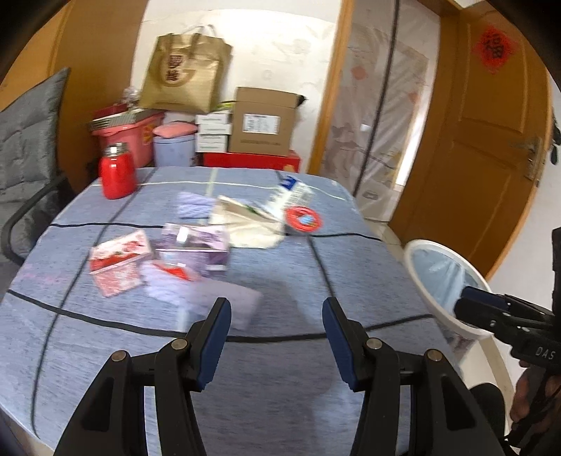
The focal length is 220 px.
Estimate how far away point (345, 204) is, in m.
0.457
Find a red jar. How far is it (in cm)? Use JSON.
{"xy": [117, 172], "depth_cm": 30.8}
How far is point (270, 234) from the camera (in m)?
0.278
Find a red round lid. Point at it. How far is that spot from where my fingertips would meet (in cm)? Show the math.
Where the fingertips would meet: at (277, 301), depth ≈ 13.1 cm
Red round lid: at (302, 218), depth ≈ 27.3 cm
Forward = object depth - fingertip depth = 27.3 - 13.1 = 14.2 cm
Right of the fingertips ≈ 3.1 cm
Down from the fingertips ≈ -6.9 cm
Distance = √(forward² + right² + down²) = √(14.2² + 3.1² + (-6.9)²) = 16.1 cm
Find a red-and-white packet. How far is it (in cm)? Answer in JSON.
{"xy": [117, 263], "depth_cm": 16.9}
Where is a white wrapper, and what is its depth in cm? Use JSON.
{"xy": [252, 225], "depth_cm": 27.8}
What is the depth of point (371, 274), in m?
0.268
